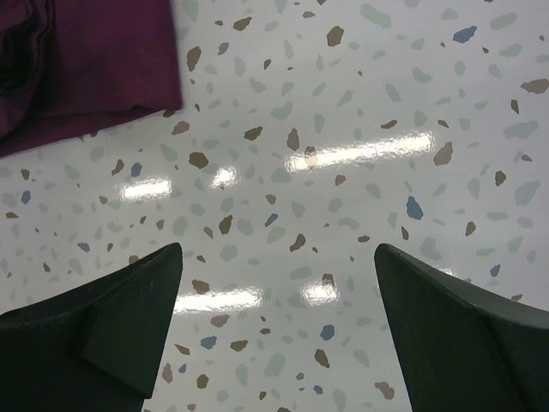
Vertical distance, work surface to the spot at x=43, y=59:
3.2 centimeters
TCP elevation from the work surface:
16.9 centimeters
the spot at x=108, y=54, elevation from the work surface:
2.9 centimeters
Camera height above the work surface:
31.4 centimeters
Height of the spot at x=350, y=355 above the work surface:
0.0 centimeters
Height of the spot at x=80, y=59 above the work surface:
2.9 centimeters
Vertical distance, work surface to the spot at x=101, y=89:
2.9 centimeters
